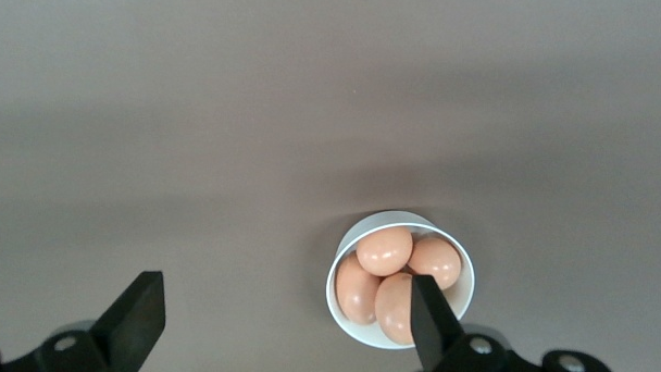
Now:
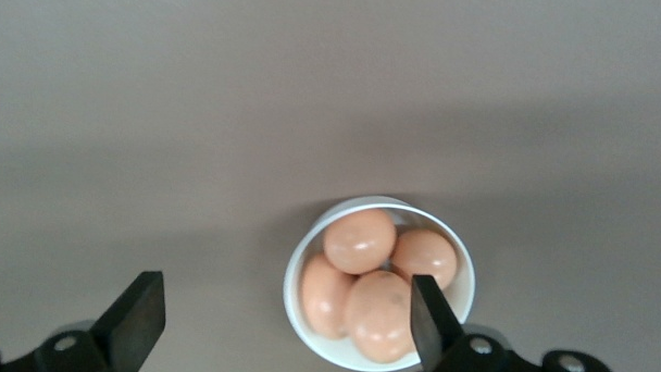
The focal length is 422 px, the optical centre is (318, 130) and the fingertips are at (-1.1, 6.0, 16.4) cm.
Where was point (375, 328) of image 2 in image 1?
[398, 319]
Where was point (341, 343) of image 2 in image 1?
[370, 327]
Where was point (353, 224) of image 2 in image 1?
[380, 238]
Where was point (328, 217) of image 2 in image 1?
[360, 233]
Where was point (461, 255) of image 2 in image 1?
[464, 260]
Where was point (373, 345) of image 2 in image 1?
[398, 331]
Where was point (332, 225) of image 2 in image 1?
[362, 239]
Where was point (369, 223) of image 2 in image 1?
[392, 237]
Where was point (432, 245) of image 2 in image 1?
[441, 253]
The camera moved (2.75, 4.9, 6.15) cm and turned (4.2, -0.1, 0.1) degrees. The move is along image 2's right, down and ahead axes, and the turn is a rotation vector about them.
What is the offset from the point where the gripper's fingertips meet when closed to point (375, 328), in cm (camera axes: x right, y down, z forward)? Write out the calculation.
Match in image 1: (398, 319)
Lens distortion: small
Without the rotation = (398, 319) rotated by (-4.2, 0.1, -0.1) degrees = (402, 357)
Shift in y = 357 - 328 = 29 px
Pixels from centre = 357 - 130 = 227 px
Depth = (focal length * move down - pixels from centre * move ahead) / shift = (422 * 4.9 - 227 * 6.15) / 29 = (2067.8 - 1396.05) / 29 = 671.75 / 29 = 23.2 cm
Right of the camera = (x - centre x) * depth / focal length = (375 - 318) * 23.2 / 422 = 3.1 cm
Down from the camera = (y - centre y) * depth / focal length = (328 - 130) * 23.2 / 422 = 10.9 cm
Offset = (right, down, depth) - fingertips = (3.1, 10.9, 23.2) - (-1.1, 6.0, 16.4) = (4.2, 4.9, 6.8) cm
Would closing now pinch that exact spot? no
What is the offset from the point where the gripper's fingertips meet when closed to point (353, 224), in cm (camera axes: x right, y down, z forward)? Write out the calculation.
Match in image 1: (380, 238)
Lens distortion: small
Without the rotation = (380, 238) rotated by (-4.2, 0.1, -0.1) degrees = (382, 272)
Shift in y = 272 - 224 = 48 px
Pixels from centre = 272 - 130 = 142 px
Depth = (focal length * move down - pixels from centre * move ahead) / shift = (422 * 4.9 - 142 * 6.15) / 48 = (2067.8 - 873.3) / 48 = 1194.5 / 48 = 24.9 cm
Right of the camera = (x - centre x) * depth / focal length = (353 - 318) * 24.9 / 422 = 2.1 cm
Down from the camera = (y - centre y) * depth / focal length = (224 - 130) * 24.9 / 422 = 5.5 cm
Offset = (right, down, depth) - fingertips = (2.1, 5.5, 24.9) - (-1.1, 6.0, 16.4) = (3.2, -0.5, 8.5) cm
Would closing now pinch that exact spot? no
